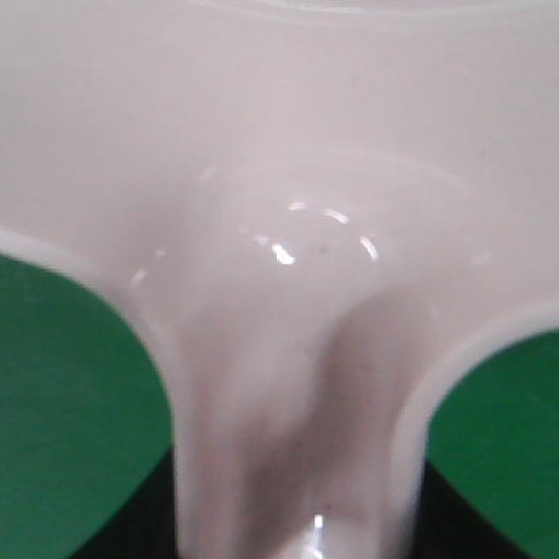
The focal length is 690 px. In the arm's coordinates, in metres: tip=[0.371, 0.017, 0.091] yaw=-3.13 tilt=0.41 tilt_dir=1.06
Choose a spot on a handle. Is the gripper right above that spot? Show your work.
Handle: pixel (294, 558)
Spot straight below the gripper: (288, 475)
Gap right in the picture ≈ 0.005 m
Gap up in the picture ≈ 0.013 m (measured parallel to the ground, though from here the point appears below the landing spot)
Picture right, in the arm's axes = (cos(yaw), sin(yaw)) = (cos(-3.13), sin(-3.13)) = (-1.000, -0.012)
Picture up, in the arm's axes = (-sin(yaw), cos(yaw)) = (0.012, -1.000)
Move = gap right × picture right + gap up × picture up = 0.005 × (-1.000, -0.012) + 0.013 × (0.012, -1.000) = (-0.005, -0.013) m
Target = tip + move = (0.371, 0.017) + (-0.005, -0.013) = (0.366, 0.004) m
Length of the move = √((-0.005)² + (-0.013)²) = 0.014 m
Lined up (within 0.02 m)? 0.014 < 0.02, so yes
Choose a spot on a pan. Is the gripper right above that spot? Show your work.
Pan: pixel (309, 168)
Spot straight below the gripper: (288, 475)
Gap right in the picture ≈ -0.004 m
Gap up in the picture ≈ 0.042 m
Picture right, in the arm's axes = (cos(yaw), sin(yaw)) = (cos(-3.13), sin(-3.13)) = (-1.000, -0.012)
Picture up, in the arm's axes = (-sin(yaw), cos(yaw)) = (0.012, -1.000)
Move = gap right × picture right + gap up × picture up = -0.004 × (-1.000, -0.012) + 0.042 × (0.012, -1.000) = (0.005, -0.042) m
Target = tip + move = (0.371, 0.017) + (0.005, -0.042) = (0.376, -0.025) m
Length of the move = √(0.005² + (-0.042)²) = 0.042 m
Lined up (within 0.02 m)? 0.042 ≥ 0.02, so no
